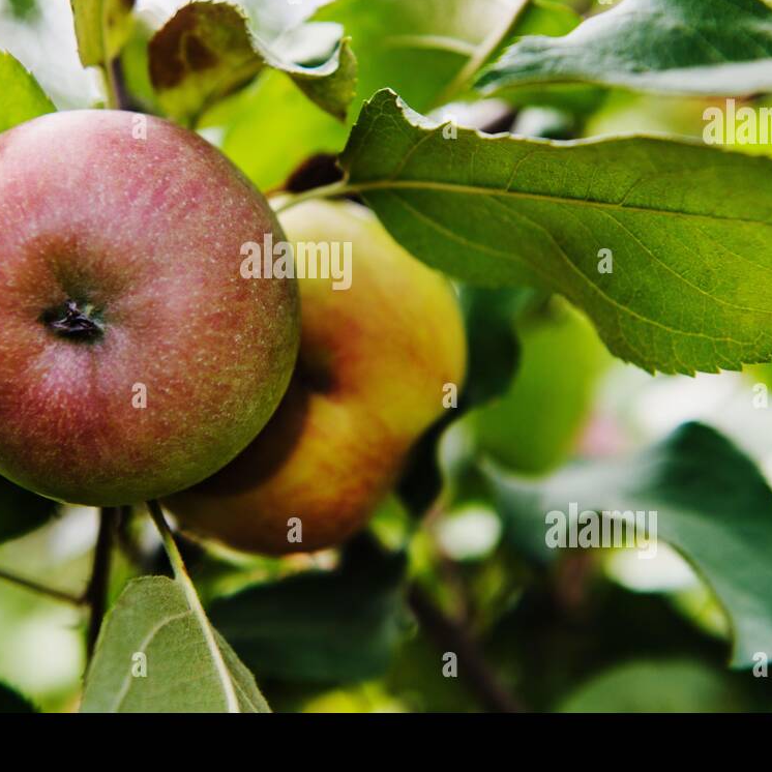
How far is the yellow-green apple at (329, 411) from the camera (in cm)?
36.1
